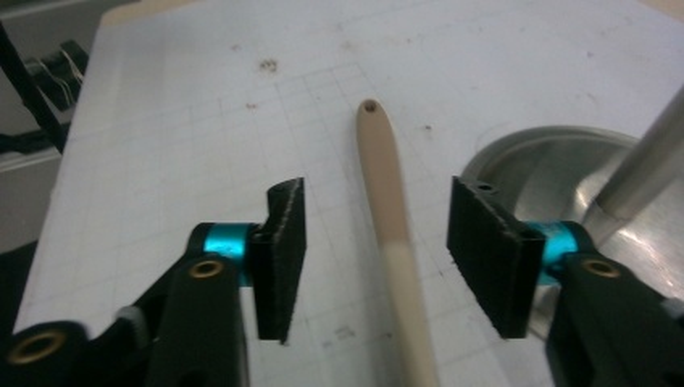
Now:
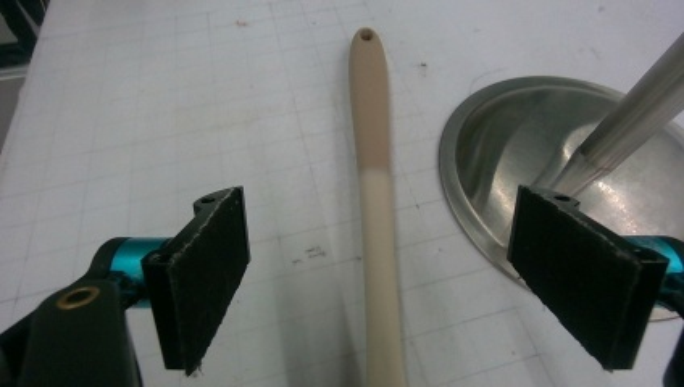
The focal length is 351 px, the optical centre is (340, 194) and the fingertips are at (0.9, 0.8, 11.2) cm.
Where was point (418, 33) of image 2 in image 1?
[418, 96]
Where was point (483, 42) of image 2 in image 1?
[481, 99]
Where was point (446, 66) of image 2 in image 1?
[449, 127]
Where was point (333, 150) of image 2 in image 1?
[350, 223]
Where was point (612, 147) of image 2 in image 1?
[628, 197]
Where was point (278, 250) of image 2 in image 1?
[307, 333]
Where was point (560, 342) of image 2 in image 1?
out of view
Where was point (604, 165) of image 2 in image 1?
[623, 215]
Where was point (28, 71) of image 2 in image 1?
[59, 171]
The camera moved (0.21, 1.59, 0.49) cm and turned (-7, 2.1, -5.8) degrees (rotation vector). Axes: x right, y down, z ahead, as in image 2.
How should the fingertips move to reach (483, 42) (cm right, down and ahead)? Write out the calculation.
Same point in image 1: (481, 99)
Lens distortion: small
Corrected for the turn = (481, 99) rotated by (7, -2.1, 5.8) degrees = (483, 68)
Shift in y = 68 − 42 = 26 px
Pixels from centre = 68 − 194 = -126 px
Depth = (focal length × move down − pixels from centre × move ahead) / shift = (351 × 1.59 − (-126) × 0.49) / 26 = (558.09 − (-61.74)) / 26 = 619.83 / 26 = 23.8 cm
Right of the camera = (x − centre x) × depth / focal length = (483 − 340) × 23.8 / 351 = 9.7 cm
Down from the camera = (y − centre y) × depth / focal length = (42 − 194) × 23.8 / 351 = -10.3 cm
Offset = (right, down, depth) − fingertips = (9.7, -10.3, 23.8) − (0.9, 0.8, 11.2) = (8.8, -11.1, 12.6) cm
Would the fingertips close on that exact spot? no
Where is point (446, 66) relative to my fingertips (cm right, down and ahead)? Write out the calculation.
Same point in image 1: (449, 127)
Lens distortion: small
Corrected for the turn = (449, 127) rotated by (7, -2.1, 5.8) degrees = (447, 93)
Shift in y = 93 − 66 = 27 px
Pixels from centre = 93 − 194 = -101 px
Depth = (focal length × move down − pixels from centre × move ahead) / shift = (351 × 1.59 − (-101) × 0.49) / 27 = (558.09 − (-49.49)) / 27 = 607.58 / 27 = 22.5 cm
Right of the camera = (x − centre x) × depth / focal length = (446 − 340) × 22.5 / 351 = 6.8 cm
Down from the camera = (y − centre y) × depth / focal length = (66 − 194) × 22.5 / 351 = -8.2 cm
Offset = (right, down, depth) − fingertips = (6.8, -8.2, 22.5) − (0.9, 0.8, 11.2) = (5.9, -9.0, 11.3) cm
Would the fingertips close on that exact spot? no
